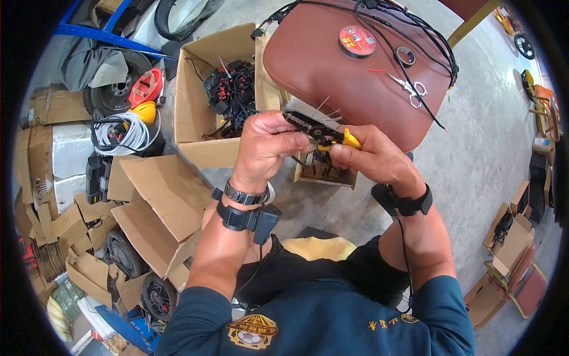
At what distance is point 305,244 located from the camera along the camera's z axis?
582mm

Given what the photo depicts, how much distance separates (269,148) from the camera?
222 millimetres

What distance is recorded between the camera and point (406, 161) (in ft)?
0.706

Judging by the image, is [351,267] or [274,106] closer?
[351,267]

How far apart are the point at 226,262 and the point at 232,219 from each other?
8.3 centimetres

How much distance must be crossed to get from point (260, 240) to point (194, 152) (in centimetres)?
42.6

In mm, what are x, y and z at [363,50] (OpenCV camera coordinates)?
(138, -243, 253)

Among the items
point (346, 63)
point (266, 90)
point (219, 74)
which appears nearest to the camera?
point (346, 63)

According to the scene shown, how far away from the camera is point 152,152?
754mm

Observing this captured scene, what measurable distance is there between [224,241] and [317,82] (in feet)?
1.050

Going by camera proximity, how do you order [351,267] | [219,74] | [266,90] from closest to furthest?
[351,267] < [266,90] < [219,74]

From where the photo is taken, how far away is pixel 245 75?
0.602 meters

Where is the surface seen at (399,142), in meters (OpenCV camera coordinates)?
(0.209, -0.074, 0.296)

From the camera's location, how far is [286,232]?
867mm

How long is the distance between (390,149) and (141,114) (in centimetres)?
110.6

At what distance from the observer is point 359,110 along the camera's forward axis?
11.46 inches

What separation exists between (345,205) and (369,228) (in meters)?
0.187

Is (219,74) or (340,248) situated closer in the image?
(340,248)

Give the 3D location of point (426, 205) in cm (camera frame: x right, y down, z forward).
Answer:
(20.7, 3.7, 21.6)

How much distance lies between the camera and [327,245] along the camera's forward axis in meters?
0.558

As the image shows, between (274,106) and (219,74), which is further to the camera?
(219,74)

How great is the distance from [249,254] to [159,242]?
2.075 feet

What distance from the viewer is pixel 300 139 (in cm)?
22.3
